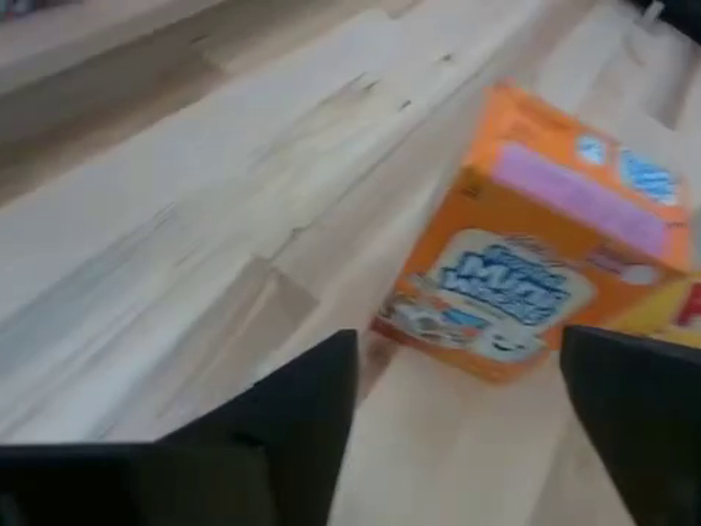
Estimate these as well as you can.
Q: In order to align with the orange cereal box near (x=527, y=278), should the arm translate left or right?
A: right
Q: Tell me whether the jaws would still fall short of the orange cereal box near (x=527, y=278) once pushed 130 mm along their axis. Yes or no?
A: no
